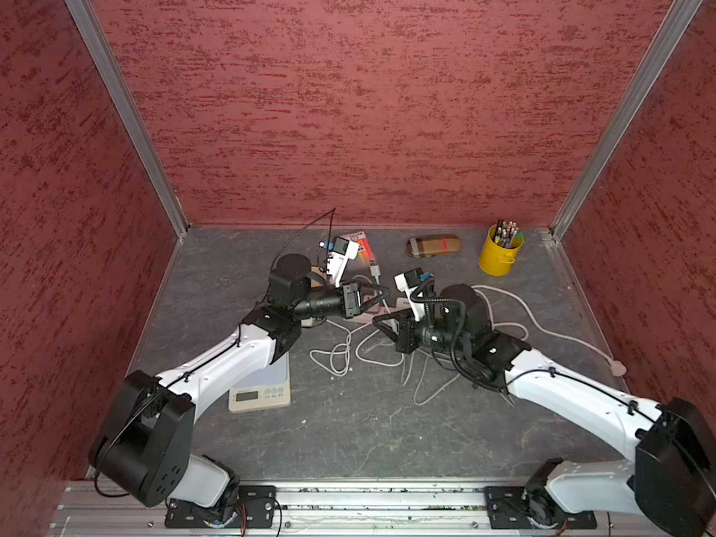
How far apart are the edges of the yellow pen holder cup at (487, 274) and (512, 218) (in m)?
0.193
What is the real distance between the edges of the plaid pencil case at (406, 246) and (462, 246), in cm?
16.7
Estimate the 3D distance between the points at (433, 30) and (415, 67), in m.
0.081
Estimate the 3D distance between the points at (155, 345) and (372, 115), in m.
0.785
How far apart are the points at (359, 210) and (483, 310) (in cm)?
67.3
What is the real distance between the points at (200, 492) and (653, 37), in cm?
122.6
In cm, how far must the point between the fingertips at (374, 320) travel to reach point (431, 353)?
12.9
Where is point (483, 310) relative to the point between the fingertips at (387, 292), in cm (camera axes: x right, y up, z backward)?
13.8, -1.8, 13.9
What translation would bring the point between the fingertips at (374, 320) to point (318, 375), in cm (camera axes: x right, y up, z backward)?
-12.4, -15.1, -14.5
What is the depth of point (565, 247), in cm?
125.1
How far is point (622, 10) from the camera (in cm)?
80.0
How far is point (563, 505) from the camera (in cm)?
62.6
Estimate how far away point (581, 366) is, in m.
0.945
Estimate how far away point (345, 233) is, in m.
1.204
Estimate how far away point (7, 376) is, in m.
0.637
